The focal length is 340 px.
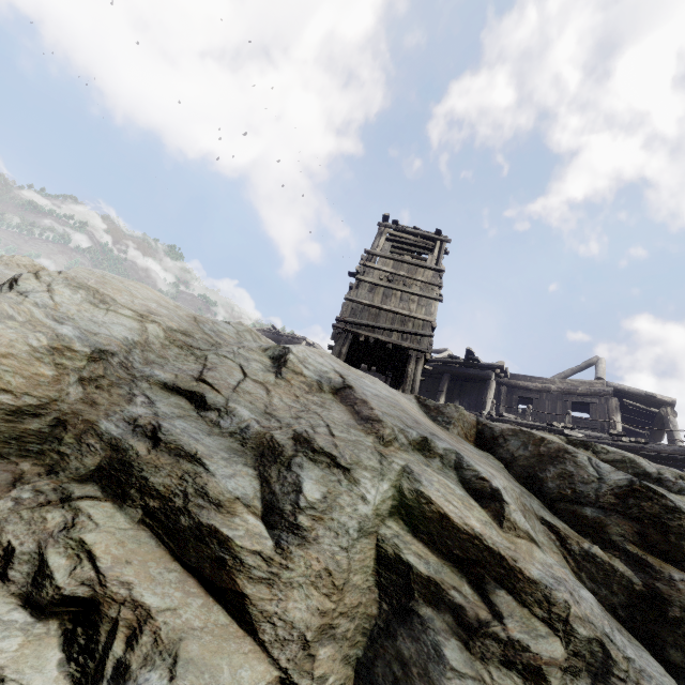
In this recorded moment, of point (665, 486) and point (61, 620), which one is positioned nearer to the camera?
point (61, 620)

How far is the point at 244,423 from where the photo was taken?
3.76 metres

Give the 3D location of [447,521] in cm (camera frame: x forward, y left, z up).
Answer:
(361, -111, -189)

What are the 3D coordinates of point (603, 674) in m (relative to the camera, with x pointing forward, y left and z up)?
(3.28, -2.49, -3.18)

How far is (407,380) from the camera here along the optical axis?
12.3 m

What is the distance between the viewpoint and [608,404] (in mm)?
15852

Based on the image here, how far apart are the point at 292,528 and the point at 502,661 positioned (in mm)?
2228

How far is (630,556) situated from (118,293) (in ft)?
25.3

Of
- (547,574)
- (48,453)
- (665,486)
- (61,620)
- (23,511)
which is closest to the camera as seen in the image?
(61,620)

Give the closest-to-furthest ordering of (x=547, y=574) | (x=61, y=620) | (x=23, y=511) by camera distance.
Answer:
(x=61, y=620)
(x=23, y=511)
(x=547, y=574)

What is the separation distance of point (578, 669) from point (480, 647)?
1.07 metres

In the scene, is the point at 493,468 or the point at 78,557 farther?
the point at 493,468

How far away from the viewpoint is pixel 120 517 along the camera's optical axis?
298cm

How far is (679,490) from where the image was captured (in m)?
5.03

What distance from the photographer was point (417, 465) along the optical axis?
4113 mm

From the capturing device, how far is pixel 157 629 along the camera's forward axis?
2508 mm

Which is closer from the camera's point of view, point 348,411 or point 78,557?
point 78,557

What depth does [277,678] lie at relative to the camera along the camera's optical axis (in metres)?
2.68

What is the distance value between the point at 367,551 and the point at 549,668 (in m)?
1.80

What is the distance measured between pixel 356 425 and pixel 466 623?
2.16m

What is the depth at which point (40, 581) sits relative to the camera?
254 cm

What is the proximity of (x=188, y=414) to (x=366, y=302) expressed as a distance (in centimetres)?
1043

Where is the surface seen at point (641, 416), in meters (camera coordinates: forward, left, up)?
(17.25, -15.07, -3.75)
